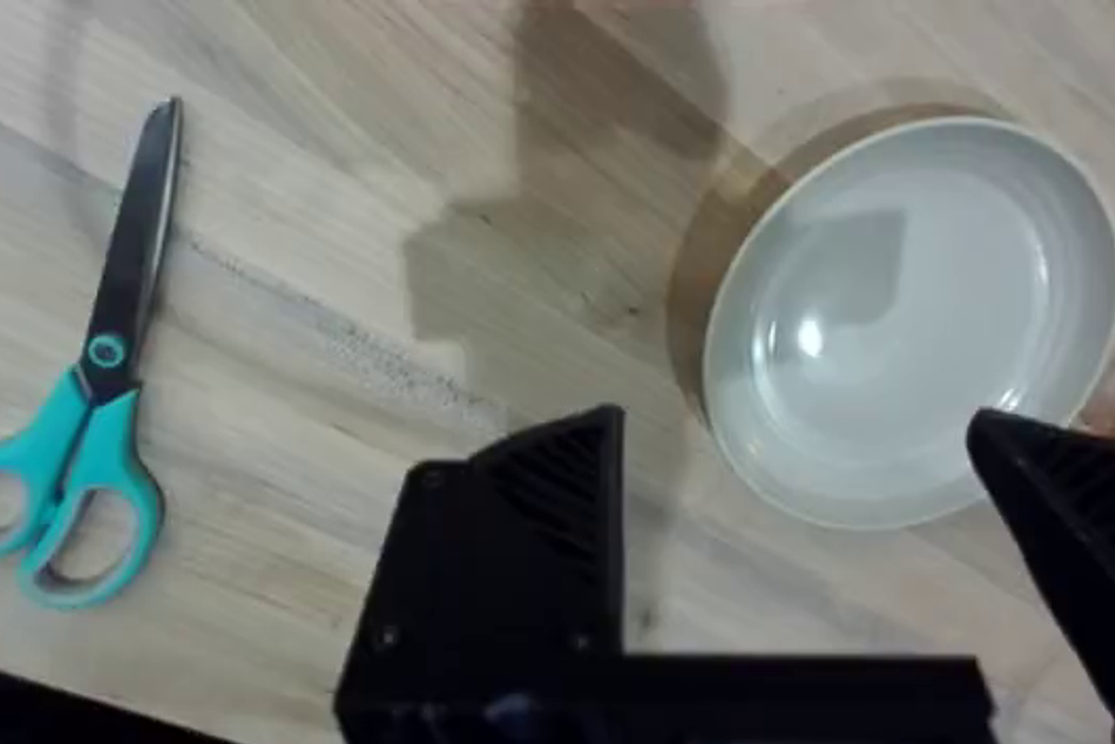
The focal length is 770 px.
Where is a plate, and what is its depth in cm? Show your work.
Pixel: (915, 318)
Endpoints: (735, 471), (1080, 173)
Size in the image = √((1080 - 735)² + (471 - 173)²) = 456 px
Physical size ≈ 18.4 cm
Depth = focal length · physical size / size in the image = 770 · 18.4 / 456 = 31.1 cm
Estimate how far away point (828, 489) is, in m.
0.36
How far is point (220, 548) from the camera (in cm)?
32.5
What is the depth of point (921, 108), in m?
0.29
